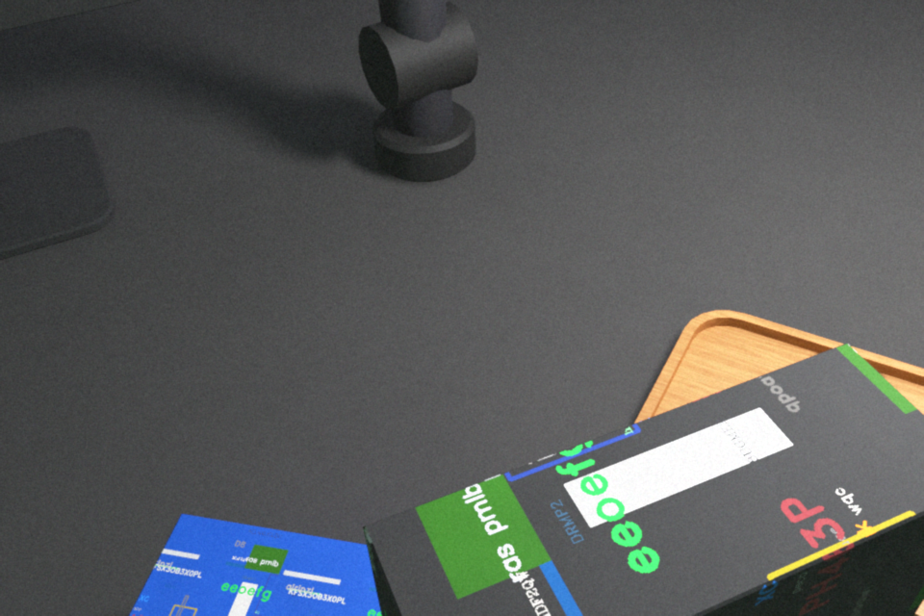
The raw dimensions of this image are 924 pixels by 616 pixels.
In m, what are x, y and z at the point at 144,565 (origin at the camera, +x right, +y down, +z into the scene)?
(-0.177, 0.143, 0.494)

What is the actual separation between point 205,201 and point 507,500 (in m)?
0.561

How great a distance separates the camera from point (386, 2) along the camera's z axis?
2.200ft

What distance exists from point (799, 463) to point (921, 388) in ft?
1.165

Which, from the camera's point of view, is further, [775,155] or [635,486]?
[775,155]

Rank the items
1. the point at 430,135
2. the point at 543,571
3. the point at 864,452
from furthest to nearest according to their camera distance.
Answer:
1. the point at 430,135
2. the point at 864,452
3. the point at 543,571

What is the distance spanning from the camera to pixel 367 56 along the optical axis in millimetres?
714

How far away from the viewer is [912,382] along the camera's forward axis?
56.3cm

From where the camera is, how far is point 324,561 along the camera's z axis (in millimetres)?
406

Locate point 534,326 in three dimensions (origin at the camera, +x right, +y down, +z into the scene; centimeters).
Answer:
(5.1, 1.3, 61.9)

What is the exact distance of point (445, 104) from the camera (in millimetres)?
730

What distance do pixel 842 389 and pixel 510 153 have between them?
531 millimetres

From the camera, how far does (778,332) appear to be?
591 millimetres

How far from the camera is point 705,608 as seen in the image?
0.749ft

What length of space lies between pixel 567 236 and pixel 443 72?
0.162m

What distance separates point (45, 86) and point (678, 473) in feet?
2.810

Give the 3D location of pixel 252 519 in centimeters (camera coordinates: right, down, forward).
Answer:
(-12.1, 12.2, 51.3)

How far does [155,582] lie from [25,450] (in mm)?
209

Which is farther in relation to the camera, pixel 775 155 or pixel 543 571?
pixel 775 155

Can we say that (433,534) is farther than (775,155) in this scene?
No

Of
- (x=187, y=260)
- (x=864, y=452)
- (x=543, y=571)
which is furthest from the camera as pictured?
(x=187, y=260)

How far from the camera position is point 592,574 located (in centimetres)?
23.7

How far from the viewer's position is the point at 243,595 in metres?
0.396
